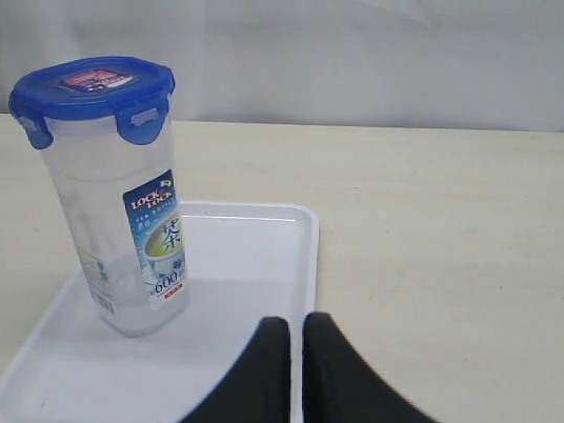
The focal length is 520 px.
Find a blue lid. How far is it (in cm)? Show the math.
Position in the image: (127, 88)
Opposite edges: (9, 105), (167, 98)
Apparent size = sqrt((167 - 9)^2 + (105 - 98)^2) = 158 px
True size: about 7.8 cm
Depth = focal length * true size / apparent size = 520 * 7.8 / 158 = 25.7 cm
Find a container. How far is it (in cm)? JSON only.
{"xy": [93, 113], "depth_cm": 25.8}
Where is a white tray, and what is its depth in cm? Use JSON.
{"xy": [81, 383], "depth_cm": 34.9}
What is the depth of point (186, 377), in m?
0.35
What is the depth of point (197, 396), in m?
0.34
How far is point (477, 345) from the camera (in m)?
0.37
